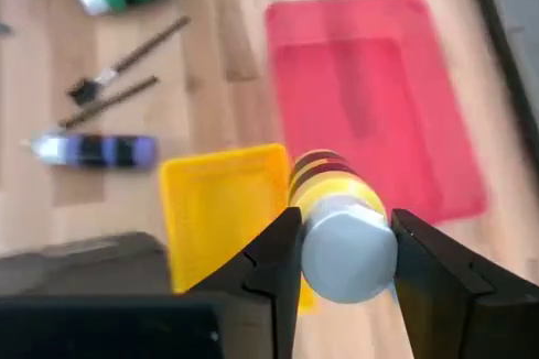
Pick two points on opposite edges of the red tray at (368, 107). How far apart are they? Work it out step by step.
Actual span ≈ 18.9 cm
Opposite edges: (285, 127), (452, 93)
Span in pixels = √((452 - 285)² + (127 - 93)²) = 170 px
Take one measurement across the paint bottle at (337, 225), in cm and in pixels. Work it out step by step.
Actual span ≈ 2.2 cm
Opposite edges: (304, 232), (385, 217)
Span in pixels = √((385 - 304)² + (232 - 217)²) = 82 px
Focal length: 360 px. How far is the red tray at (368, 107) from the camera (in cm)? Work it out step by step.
Distance = focal length · actual span / span in pixels = 360 · 18.9 / 170 = 40.0 cm
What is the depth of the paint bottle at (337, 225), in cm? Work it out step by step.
Distance = focal length · actual span / span in pixels = 360 · 2.2 / 82 = 9.7 cm
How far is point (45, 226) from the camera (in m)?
0.336
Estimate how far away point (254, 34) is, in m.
0.428
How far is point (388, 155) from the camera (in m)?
0.420
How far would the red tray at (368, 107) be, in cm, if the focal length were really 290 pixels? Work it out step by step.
Distance = focal length · actual span / span in pixels = 290 · 18.9 / 170 = 32.2 cm
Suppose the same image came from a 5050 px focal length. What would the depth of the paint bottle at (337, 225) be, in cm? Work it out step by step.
Distance = focal length · actual span / span in pixels = 5050 · 2.2 / 82 = 135.5 cm
